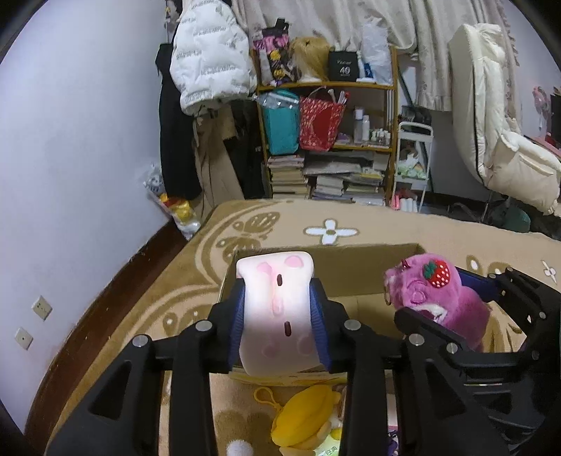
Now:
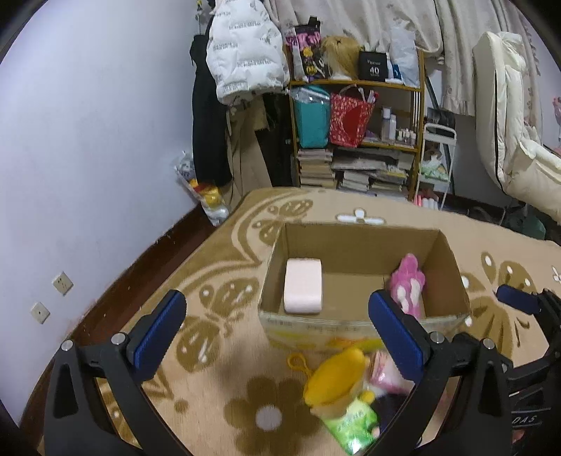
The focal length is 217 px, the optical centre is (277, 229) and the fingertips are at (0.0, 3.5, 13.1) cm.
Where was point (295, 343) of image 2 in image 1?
[259, 382]
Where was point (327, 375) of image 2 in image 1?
[293, 413]
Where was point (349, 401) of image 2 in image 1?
[317, 443]
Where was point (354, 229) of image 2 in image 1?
[316, 251]
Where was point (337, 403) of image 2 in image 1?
[304, 446]
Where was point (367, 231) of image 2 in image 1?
[333, 252]
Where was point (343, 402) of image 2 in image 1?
[310, 444]
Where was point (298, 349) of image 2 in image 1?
[264, 385]
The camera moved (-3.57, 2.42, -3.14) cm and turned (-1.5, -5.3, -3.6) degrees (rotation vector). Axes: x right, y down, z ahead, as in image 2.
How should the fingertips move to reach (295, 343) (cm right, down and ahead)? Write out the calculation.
Match in image 1: (259, 382)
Lens distortion: too large to triangulate
Estimated depth ≈ 24.2 cm
Right of the camera ≈ 2.3 cm
Down from the camera ≈ 14.3 cm
From the fingertips = (right, down, depth) − fingertips = (2.3, 14.3, 24.2) − (0.0, 3.5, 13.1) = (2.3, 10.8, 11.1) cm
Between the fingers? no
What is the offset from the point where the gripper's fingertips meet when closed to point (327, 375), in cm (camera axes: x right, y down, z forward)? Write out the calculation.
Match in image 1: (293, 413)
Lens distortion: too large to triangulate
Estimated depth ≈ 17.8 cm
Right of the camera ≈ 5.0 cm
Down from the camera ≈ 14.7 cm
From the fingertips = (right, down, depth) − fingertips = (5.0, 14.7, 17.8) − (0.0, 3.5, 13.1) = (5.0, 11.2, 4.7) cm
Between the fingers? no
